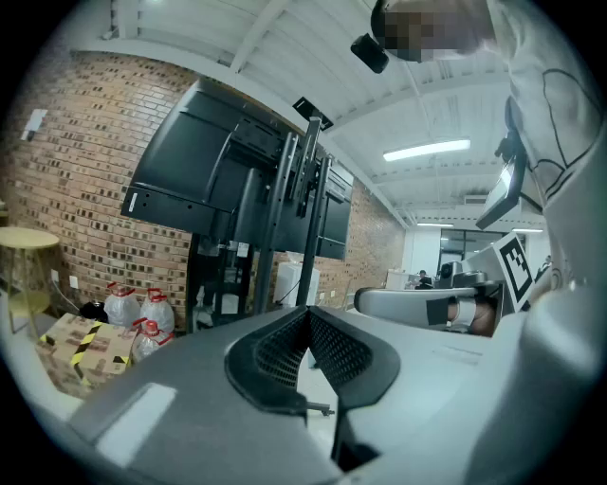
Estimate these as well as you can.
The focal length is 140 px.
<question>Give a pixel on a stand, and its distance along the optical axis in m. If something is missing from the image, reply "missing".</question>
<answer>(312, 227), 0.6 meters</answer>
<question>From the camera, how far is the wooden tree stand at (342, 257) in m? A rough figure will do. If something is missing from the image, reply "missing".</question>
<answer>missing</answer>
